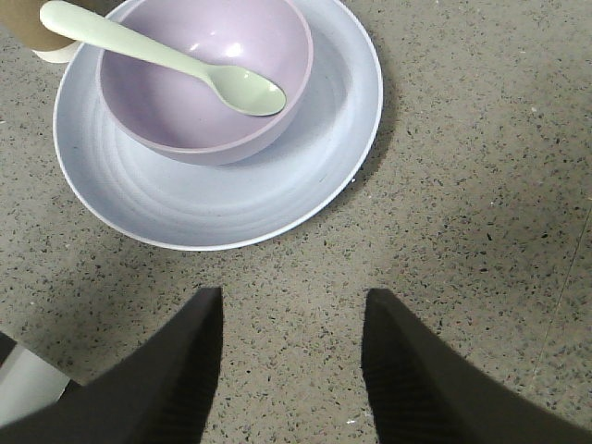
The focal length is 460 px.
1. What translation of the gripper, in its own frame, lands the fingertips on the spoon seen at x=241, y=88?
1.5in left; 1.3in up; 9.2in forward
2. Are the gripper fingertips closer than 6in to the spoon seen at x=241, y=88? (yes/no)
No
